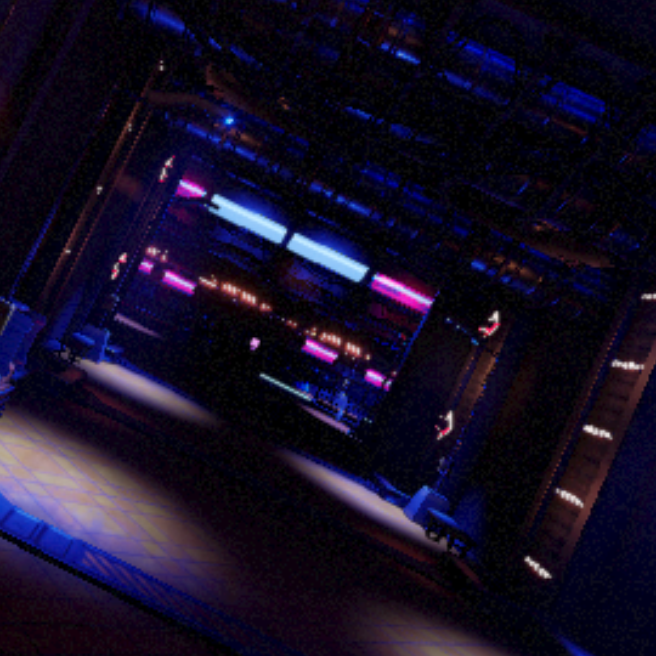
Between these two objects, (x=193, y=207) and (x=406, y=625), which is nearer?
(x=406, y=625)

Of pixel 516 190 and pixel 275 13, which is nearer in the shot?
pixel 275 13

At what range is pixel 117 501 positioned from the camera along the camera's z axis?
1222 cm

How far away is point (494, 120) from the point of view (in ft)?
42.0

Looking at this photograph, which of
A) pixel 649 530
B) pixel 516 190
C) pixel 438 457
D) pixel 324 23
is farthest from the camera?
pixel 438 457

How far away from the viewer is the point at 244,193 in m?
42.8

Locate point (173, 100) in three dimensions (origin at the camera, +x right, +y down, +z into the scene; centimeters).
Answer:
(-234, -343, 1110)

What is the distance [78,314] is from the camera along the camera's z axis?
2465cm

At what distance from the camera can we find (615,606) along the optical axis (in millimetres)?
17700

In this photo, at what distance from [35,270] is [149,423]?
196 inches

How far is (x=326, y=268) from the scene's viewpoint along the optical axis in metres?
44.7

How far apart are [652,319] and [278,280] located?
27.1m

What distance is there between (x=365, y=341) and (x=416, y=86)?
153 feet

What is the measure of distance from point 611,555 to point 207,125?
555 inches

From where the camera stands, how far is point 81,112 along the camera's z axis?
13924 mm

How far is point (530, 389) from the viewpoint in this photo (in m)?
25.5

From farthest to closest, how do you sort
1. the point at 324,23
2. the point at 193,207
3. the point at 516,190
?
1. the point at 193,207
2. the point at 516,190
3. the point at 324,23

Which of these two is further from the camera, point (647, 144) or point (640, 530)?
point (640, 530)

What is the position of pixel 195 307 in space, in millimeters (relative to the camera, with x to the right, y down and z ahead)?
(-10306, -1789, 58235)

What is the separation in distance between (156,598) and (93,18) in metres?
8.79

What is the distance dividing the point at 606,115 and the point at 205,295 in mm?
47760

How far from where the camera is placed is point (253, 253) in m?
44.8

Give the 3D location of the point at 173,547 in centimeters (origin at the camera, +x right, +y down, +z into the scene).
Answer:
(-233, 313, 1161)
